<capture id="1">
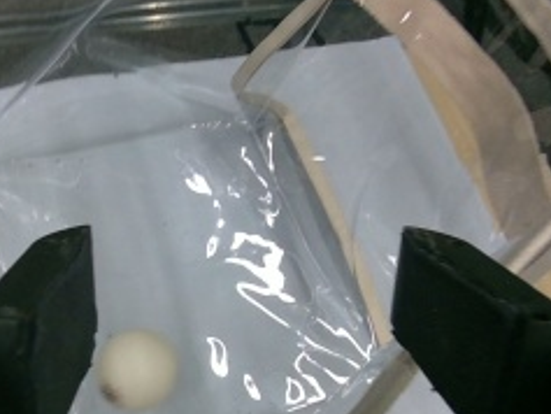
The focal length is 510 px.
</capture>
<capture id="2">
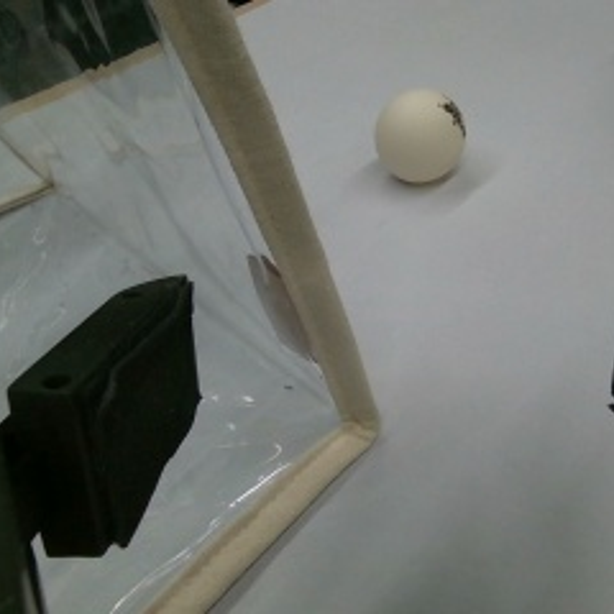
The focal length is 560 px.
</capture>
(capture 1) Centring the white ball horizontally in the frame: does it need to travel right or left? right
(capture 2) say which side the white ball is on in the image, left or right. right
